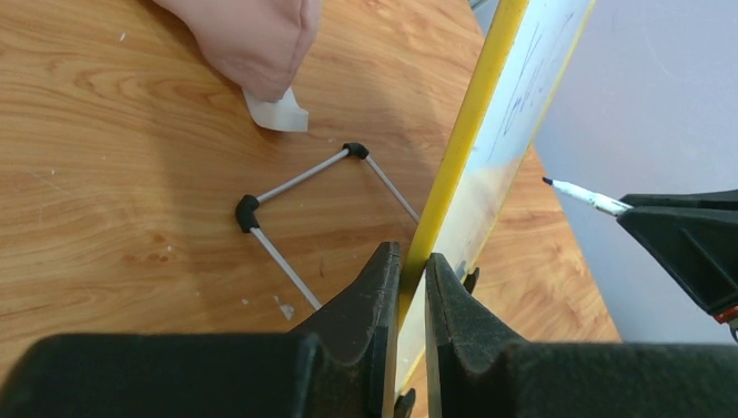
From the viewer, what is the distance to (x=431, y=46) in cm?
65.3

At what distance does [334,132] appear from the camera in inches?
16.26

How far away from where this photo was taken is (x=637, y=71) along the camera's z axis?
29.97 inches

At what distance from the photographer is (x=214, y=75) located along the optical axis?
341 millimetres

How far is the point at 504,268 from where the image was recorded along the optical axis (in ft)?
1.76

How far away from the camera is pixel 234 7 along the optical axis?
312 mm

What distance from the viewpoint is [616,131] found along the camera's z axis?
783 mm

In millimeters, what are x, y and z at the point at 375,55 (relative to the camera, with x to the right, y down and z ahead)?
(8, -168, 524)

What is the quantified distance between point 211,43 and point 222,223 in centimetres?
11.9

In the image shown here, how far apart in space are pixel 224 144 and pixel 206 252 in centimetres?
7.8

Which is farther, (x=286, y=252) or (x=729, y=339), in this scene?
(x=729, y=339)

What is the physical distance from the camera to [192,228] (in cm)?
28.1

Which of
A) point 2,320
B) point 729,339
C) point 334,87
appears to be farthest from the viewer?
point 729,339

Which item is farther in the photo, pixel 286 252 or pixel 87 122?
pixel 286 252

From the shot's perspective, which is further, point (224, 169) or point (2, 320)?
point (224, 169)

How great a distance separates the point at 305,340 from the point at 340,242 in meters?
0.33

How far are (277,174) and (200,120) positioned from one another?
62 mm

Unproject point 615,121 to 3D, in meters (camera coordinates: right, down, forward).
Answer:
(0.425, -0.151, 0.785)

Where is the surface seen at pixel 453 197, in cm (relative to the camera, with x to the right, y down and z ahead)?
(2.3, -0.3, 12.8)

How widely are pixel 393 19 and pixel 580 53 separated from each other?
1.354 ft

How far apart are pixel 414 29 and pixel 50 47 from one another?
0.46 meters

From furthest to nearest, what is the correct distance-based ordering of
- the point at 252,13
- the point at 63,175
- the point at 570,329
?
the point at 570,329
the point at 252,13
the point at 63,175

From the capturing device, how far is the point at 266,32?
318 millimetres
